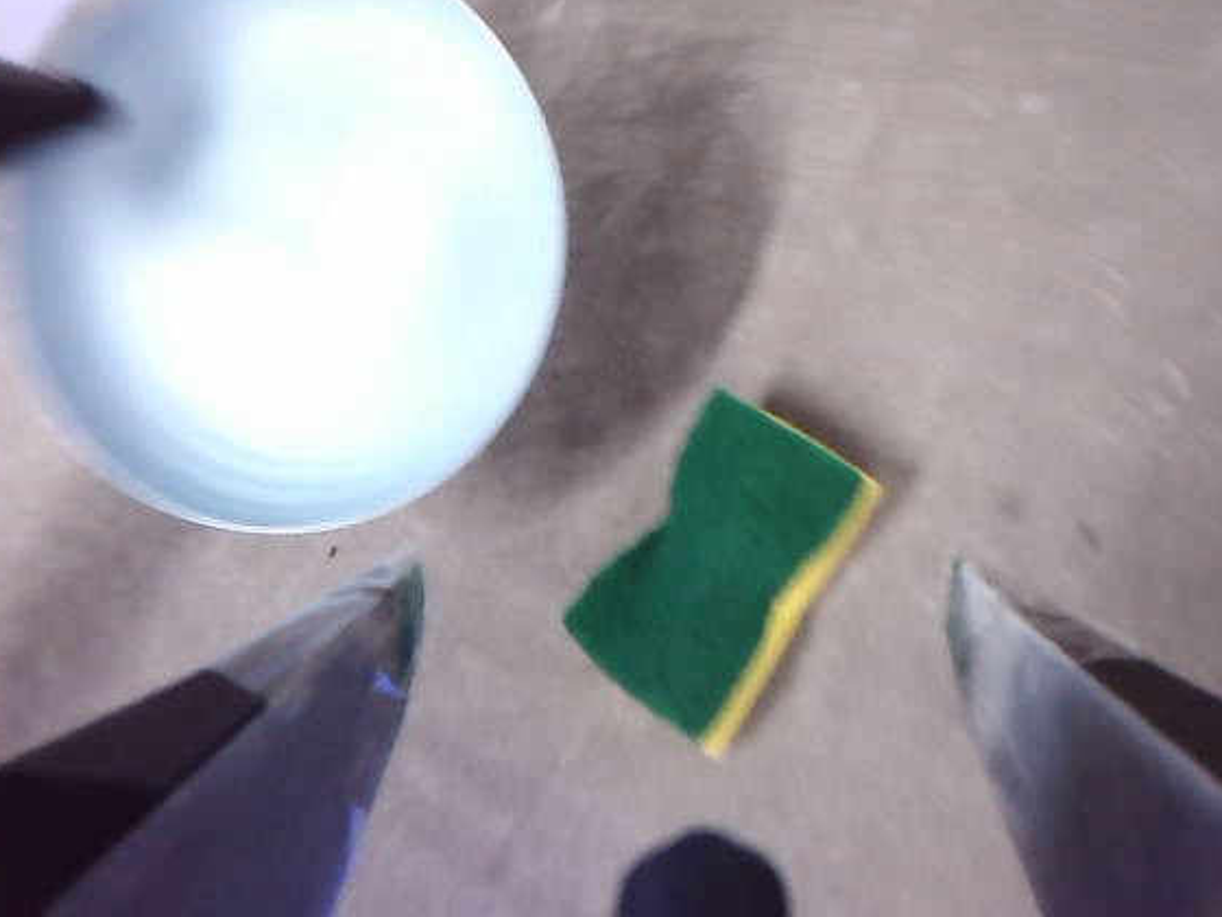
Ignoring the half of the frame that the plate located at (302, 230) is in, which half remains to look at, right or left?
Right
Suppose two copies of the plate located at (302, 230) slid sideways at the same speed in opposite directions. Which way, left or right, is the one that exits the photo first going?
Left
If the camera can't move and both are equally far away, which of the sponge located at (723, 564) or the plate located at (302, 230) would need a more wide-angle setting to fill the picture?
The plate
